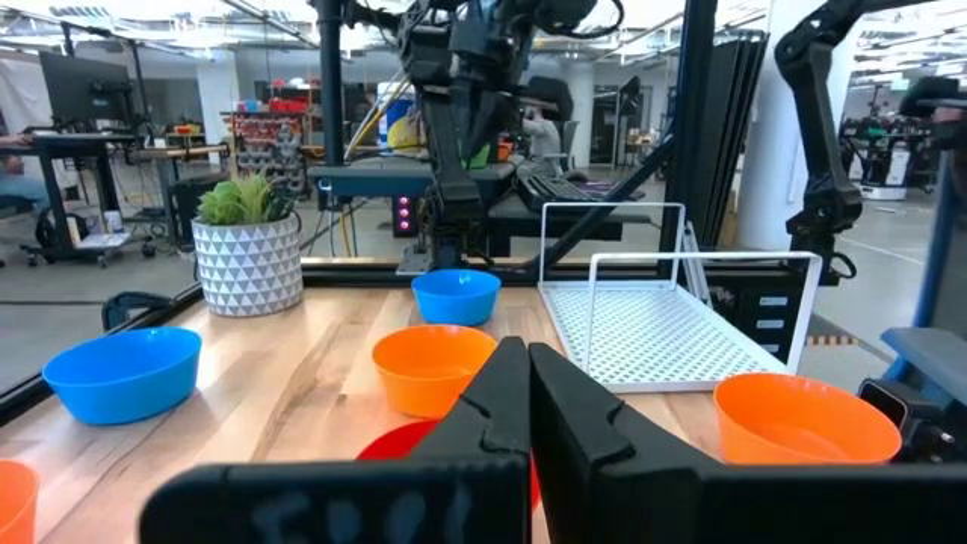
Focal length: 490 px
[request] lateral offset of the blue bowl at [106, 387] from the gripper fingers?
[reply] 0.324 m left, more or less.
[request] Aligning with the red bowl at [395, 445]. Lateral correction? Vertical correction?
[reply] Approximately 0.074 m left and 0.165 m down.
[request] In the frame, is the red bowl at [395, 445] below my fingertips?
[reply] Yes.
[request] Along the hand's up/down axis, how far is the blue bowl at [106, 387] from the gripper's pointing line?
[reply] Estimate: 0.166 m down.
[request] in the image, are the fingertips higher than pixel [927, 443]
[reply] Yes.
